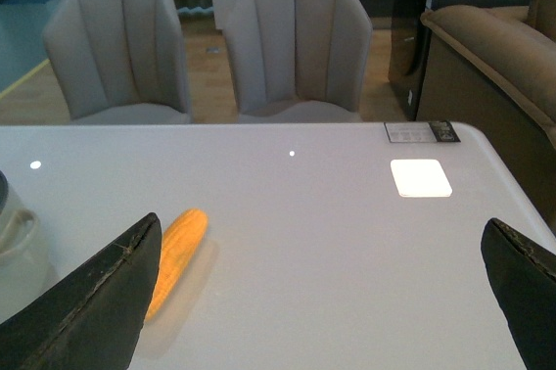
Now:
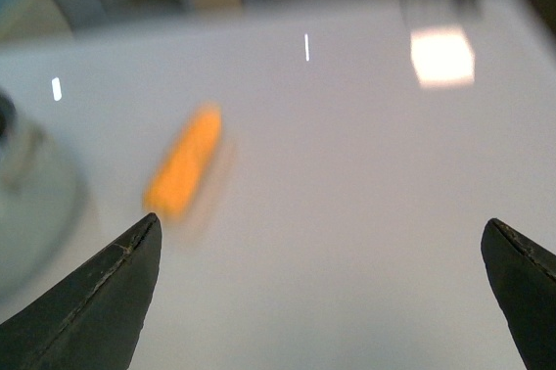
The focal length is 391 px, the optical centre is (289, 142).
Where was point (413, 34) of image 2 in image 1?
[394, 155]
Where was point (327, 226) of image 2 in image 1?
[301, 339]
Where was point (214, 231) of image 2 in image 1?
[184, 335]
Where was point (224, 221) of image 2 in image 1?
[195, 325]
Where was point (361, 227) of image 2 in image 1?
[336, 343]
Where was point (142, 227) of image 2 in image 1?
on the gripper
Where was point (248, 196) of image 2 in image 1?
[223, 300]
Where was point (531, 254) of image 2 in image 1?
on the gripper
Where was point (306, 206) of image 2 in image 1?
[282, 315]
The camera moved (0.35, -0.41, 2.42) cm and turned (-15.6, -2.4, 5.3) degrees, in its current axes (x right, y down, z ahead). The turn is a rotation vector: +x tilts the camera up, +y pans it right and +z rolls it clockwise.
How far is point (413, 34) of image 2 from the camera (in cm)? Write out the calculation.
In image 1: (394, 155)
Lens distortion: small
Without the rotation = (394, 155) rotated by (15.6, 2.4, -5.3) degrees = (411, 35)
Parallax in x = 411 - 413 = -2 px, too small to triangulate
Estimated depth ~ 66.2 cm
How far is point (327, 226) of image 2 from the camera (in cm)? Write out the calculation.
In image 1: (301, 339)
Lens distortion: small
Without the rotation = (301, 339) rotated by (15.6, 2.4, -5.3) degrees = (328, 217)
Parallax in y = 217 - 226 = -9 px, too small to triangulate
Estimated depth ~ 44.2 cm
